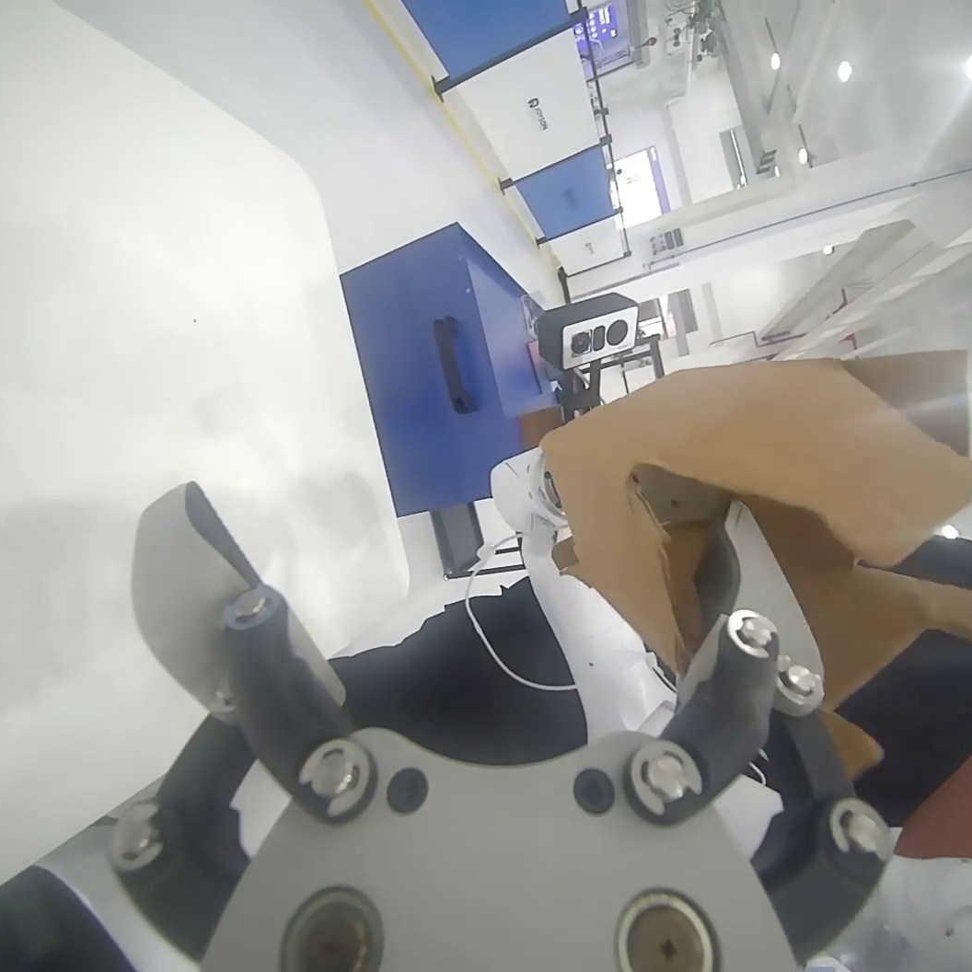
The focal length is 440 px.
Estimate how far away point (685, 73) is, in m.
4.959
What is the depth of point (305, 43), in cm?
177.9
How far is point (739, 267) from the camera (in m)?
5.553
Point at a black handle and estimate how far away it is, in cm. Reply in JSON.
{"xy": [464, 403], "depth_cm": 64.1}
